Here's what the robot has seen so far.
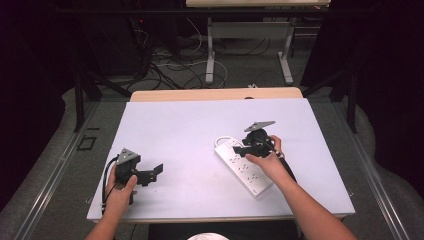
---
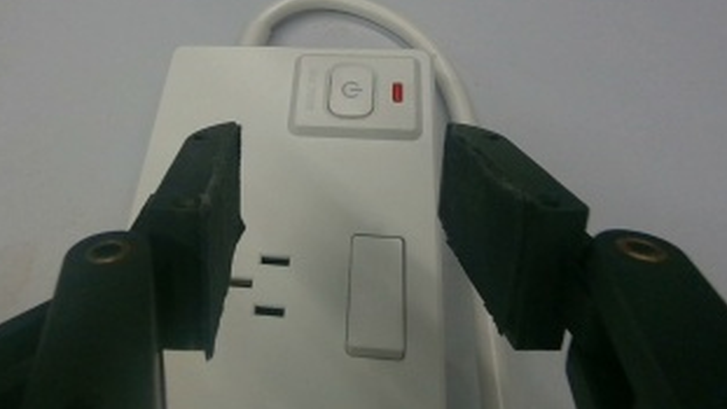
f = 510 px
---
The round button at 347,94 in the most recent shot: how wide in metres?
0.013 metres
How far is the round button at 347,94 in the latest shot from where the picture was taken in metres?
0.153 metres
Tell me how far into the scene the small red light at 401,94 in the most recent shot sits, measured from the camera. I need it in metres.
0.151 metres
